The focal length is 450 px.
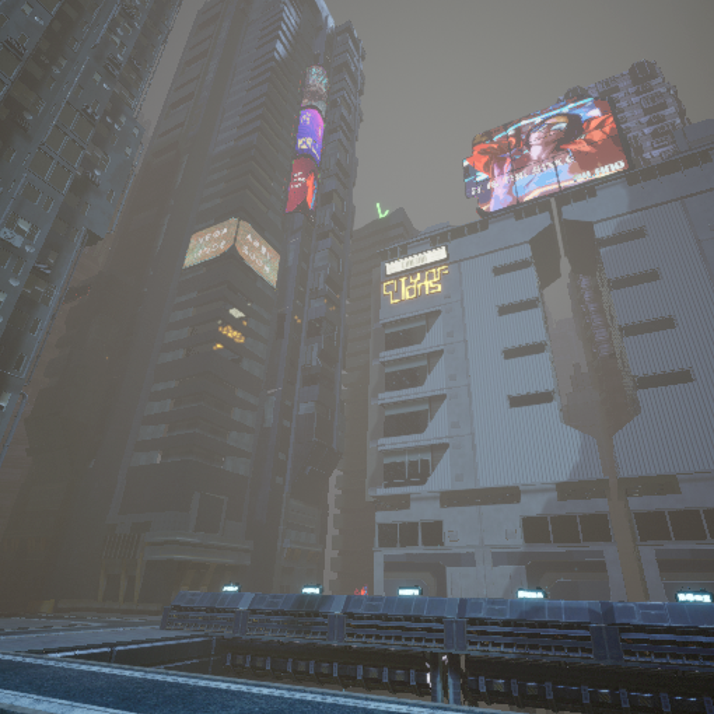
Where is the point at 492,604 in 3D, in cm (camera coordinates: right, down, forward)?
(602, 1095, 1937)

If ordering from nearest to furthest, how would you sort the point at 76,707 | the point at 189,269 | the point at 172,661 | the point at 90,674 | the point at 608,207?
the point at 76,707
the point at 90,674
the point at 172,661
the point at 608,207
the point at 189,269

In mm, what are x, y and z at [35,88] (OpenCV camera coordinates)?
(-26418, -22139, 38911)

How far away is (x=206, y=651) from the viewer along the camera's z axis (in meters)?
24.1

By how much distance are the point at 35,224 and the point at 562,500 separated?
52.2 meters

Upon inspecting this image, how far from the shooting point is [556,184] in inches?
2280

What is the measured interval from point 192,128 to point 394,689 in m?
76.6

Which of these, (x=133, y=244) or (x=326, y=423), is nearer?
(x=326, y=423)

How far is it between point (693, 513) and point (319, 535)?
39.6 metres

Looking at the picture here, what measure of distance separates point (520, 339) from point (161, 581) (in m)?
43.5

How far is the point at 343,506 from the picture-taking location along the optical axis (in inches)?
2718

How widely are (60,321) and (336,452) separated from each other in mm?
49722

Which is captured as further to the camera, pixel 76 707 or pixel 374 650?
pixel 374 650

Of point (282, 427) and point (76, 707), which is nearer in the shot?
point (76, 707)

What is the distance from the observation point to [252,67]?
7749 centimetres

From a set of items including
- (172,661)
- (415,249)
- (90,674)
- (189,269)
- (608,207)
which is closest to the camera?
(90,674)

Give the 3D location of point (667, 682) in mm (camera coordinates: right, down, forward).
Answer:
(11276, 11815, 15479)

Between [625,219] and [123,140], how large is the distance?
180ft

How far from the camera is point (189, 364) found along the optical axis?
50.8m

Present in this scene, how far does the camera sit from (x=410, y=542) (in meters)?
47.5

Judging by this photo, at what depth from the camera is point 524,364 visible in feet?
163

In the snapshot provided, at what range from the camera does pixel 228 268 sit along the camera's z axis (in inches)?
2175

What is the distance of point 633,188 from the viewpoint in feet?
172
